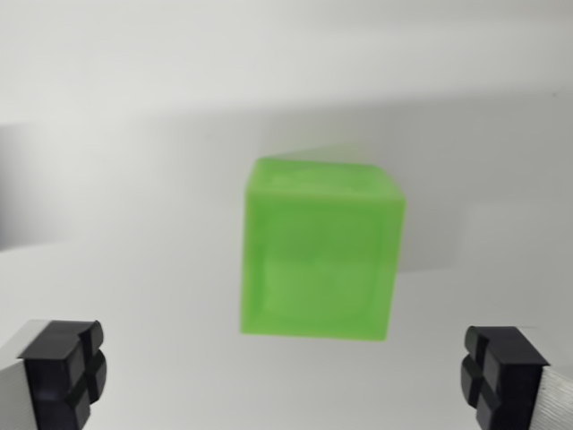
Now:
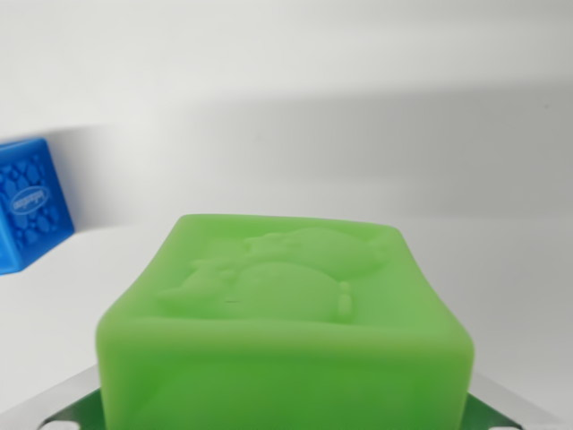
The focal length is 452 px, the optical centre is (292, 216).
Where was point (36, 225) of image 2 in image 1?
out of view
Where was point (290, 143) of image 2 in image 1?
[247, 144]
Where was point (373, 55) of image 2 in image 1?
[345, 35]
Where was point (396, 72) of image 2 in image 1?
[373, 56]
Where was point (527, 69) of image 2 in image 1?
[533, 51]
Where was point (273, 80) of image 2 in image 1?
[224, 67]
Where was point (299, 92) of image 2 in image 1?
[256, 82]
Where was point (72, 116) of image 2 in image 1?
out of view
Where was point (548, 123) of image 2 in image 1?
[558, 116]
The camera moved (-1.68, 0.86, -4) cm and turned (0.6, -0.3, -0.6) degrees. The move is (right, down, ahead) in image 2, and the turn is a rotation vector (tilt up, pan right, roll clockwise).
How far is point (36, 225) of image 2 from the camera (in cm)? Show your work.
Match in image 1: out of view, so can't triangulate
Depth by eye ≈ 21.8 cm
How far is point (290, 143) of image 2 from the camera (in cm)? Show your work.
Match in image 1: (247, 144)
Lens distortion: small
Without the rotation = (247, 144) rotated by (-0.6, 0.3, 0.6) degrees = (250, 148)
Shift in x = 250 − 290 = -40 px
Pixels from centre = 250 − 292 = -42 px
Depth = (focal length × move right − pixels from centre × move ahead) ÷ shift = (452 × (-1.68) − (-42) × (-4)) ÷ (-40) = (-759.36 − 168) ÷ (-40) = -927.36 ÷ (-40) = 23.2 cm
